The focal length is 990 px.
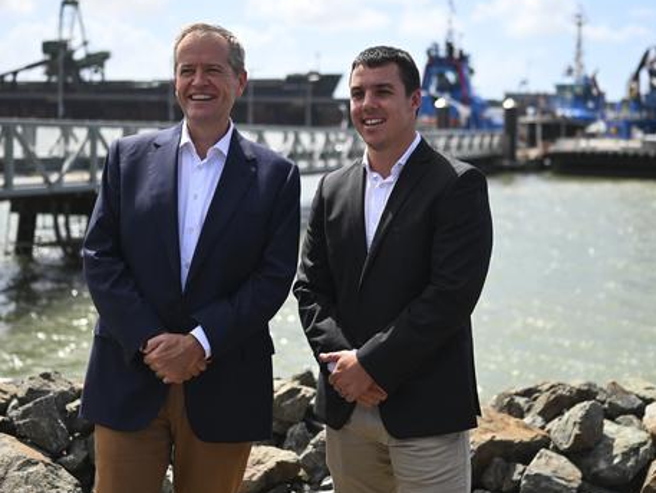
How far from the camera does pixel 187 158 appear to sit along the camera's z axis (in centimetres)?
283

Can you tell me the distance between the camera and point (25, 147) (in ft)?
41.3

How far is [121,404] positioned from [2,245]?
15569mm

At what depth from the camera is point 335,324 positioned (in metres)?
2.76

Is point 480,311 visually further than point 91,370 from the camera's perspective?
Yes

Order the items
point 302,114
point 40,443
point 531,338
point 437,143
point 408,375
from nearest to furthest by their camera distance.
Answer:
point 408,375
point 40,443
point 531,338
point 437,143
point 302,114

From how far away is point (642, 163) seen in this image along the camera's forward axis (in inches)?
1613

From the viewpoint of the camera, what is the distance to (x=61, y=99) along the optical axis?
175 ft

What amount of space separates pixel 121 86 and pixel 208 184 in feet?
240

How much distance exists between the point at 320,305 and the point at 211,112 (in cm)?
62

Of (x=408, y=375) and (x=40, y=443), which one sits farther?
(x=40, y=443)

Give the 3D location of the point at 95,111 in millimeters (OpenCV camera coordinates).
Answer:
(-17082, -9916, 72918)

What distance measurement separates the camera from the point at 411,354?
256cm

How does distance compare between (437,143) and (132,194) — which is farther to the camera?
(437,143)

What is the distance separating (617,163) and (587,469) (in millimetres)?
38895

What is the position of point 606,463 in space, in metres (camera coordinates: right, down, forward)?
(1.14, 0.89, 4.04)

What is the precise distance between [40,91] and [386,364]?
7913 centimetres

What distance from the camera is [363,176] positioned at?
2789 millimetres

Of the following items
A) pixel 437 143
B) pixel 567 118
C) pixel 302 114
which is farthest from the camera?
pixel 302 114

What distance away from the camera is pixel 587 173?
41800 millimetres

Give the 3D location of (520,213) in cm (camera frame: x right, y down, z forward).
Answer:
(481, -82, 2457)

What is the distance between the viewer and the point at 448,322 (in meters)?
2.57

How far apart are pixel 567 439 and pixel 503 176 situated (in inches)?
1492
